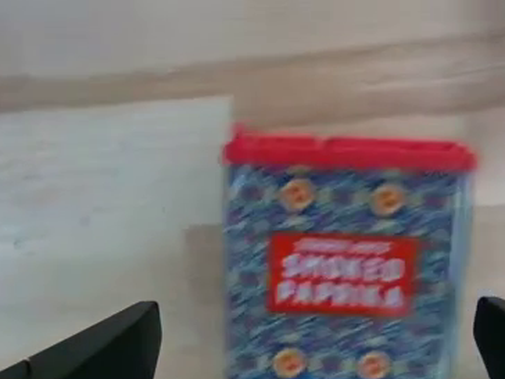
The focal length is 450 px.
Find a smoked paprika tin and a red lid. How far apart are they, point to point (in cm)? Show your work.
Smoked paprika tin: pixel (348, 214), depth: about 10.7 cm
Red lid: pixel (275, 150), depth: about 10.7 cm
Gap in the image plane: about 2.3 cm
Depth gap = 10.7 - 10.7 = 0.0 cm
Total distance = sqrt(gap in the image plane^2 + depth gap^2) = sqrt(2.3^2 + 0.0^2) = 2.3 cm
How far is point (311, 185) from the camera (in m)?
0.107
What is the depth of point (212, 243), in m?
0.160
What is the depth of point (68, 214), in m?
0.159
